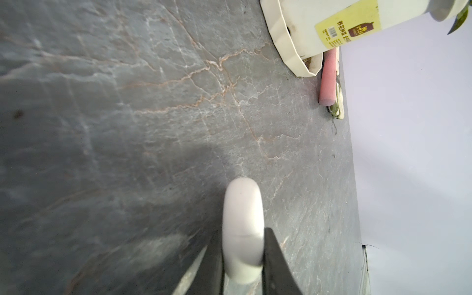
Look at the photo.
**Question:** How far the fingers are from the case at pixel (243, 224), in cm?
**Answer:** 2.5 centimeters

